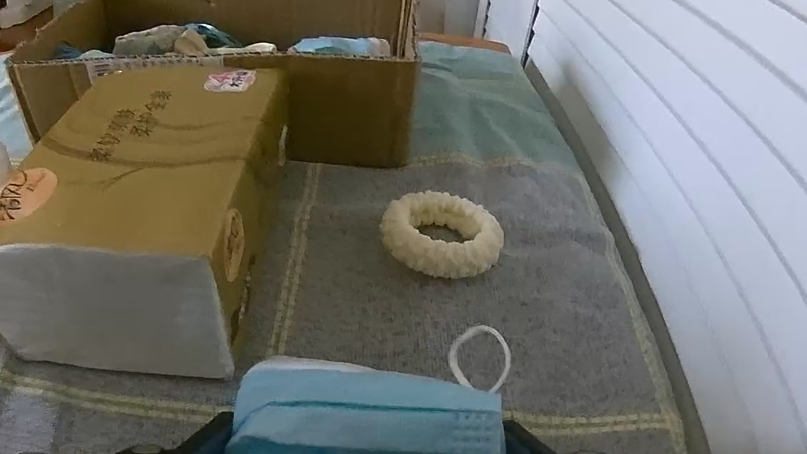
The brown cardboard box located at (114, 254) stays where it is. Does the blue paper face mask located at (326, 437) need to be moved left or right to reach it?
[A] left [B] right
A
camera frame: the location of the blue paper face mask located at (326, 437) relative to the cream scrunchie located at (434, 258), as left/right, up/down, forward/back distances?
[A] left 3.2 cm, down 4.3 cm, back 8.9 cm [B] right 3.2 cm, down 4.3 cm, back 8.9 cm [C] right 3.2 cm, up 4.3 cm, back 8.9 cm [D] left 3.2 cm, up 4.3 cm, back 8.9 cm
A
Check this for me: is the cream scrunchie located at (434, 258) wider than 3 cm?
[A] Yes [B] No
A
With respect to the blue paper face mask located at (326, 437), does the brown cardboard box located at (114, 254) appear down or up in the frame?
[A] up [B] down
A
